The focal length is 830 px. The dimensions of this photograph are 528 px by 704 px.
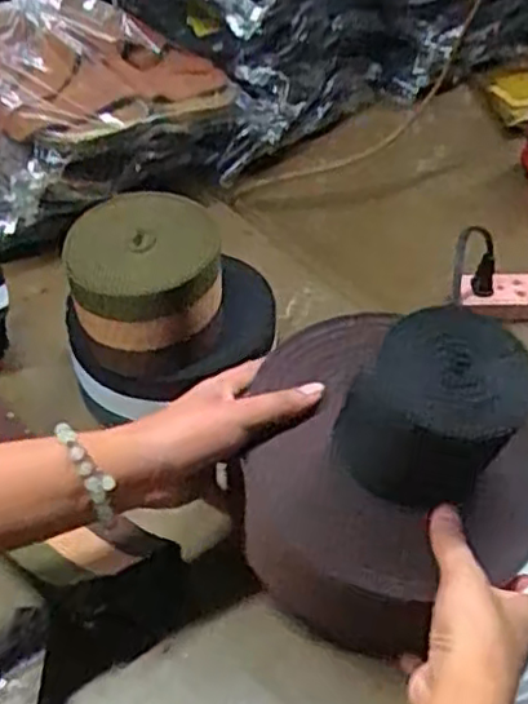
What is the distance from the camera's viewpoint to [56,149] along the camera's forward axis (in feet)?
2.545

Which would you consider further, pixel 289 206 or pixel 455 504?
pixel 289 206

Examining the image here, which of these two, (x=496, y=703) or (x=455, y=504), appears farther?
(x=455, y=504)

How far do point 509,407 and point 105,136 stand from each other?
49.5 centimetres

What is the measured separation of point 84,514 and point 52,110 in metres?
0.501

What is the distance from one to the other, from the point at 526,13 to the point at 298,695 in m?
1.046

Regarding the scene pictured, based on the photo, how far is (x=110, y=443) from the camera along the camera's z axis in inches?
18.01

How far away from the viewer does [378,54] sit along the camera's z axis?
1059 mm

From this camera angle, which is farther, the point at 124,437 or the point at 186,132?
the point at 186,132

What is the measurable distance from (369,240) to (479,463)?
1.587ft

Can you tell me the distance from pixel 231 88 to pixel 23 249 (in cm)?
26.5

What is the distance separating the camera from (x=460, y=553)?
17.32 inches

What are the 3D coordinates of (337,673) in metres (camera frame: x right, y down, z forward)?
(0.047, 0.204, 0.518)

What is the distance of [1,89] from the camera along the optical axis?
32.71 inches

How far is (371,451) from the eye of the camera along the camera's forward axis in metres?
0.473

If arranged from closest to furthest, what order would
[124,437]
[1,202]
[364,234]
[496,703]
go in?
[496,703] → [124,437] → [1,202] → [364,234]

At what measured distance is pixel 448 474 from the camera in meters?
0.463

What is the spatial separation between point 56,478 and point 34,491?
0.043 feet

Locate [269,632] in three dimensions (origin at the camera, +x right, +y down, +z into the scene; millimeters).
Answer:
(3, 181, 528)

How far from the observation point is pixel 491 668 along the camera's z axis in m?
0.388

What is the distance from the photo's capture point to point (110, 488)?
44.3 centimetres

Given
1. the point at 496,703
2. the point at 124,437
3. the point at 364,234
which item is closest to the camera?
the point at 496,703

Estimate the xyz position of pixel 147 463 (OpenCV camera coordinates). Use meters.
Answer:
(-0.065, 0.062, 0.459)
